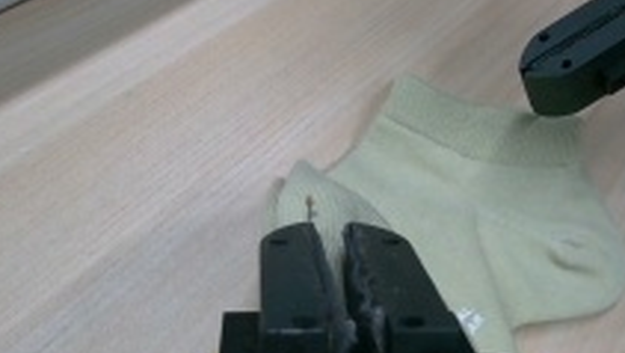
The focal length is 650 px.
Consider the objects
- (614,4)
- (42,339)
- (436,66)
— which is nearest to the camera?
(42,339)

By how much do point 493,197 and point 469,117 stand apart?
0.034 m

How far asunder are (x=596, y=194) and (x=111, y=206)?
0.172 metres

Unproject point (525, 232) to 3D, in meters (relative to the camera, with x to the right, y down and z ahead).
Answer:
(0.072, 0.019, 0.222)

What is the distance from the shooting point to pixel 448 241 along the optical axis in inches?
8.31

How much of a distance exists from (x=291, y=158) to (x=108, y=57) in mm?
71

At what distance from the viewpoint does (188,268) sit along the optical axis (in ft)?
0.596

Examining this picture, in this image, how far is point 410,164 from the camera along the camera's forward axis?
0.226m

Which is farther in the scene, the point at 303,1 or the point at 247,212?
the point at 303,1

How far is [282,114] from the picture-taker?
0.223m

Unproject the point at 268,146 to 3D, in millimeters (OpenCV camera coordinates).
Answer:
(-15, -9, 214)

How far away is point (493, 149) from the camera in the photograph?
240mm

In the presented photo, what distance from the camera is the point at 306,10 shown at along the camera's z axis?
10.05 inches

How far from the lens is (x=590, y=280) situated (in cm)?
21.7

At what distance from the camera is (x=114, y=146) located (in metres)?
0.198

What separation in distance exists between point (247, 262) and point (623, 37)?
0.123 m

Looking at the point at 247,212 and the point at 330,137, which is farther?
the point at 330,137

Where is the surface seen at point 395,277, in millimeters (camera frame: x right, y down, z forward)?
(11, 13, 85)

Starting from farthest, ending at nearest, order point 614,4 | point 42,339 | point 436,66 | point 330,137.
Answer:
point 436,66 → point 330,137 → point 614,4 → point 42,339

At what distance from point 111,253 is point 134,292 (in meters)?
0.014

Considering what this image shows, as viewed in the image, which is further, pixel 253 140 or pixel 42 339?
pixel 253 140

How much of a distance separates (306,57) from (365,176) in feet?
0.175

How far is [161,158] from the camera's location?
0.658 ft
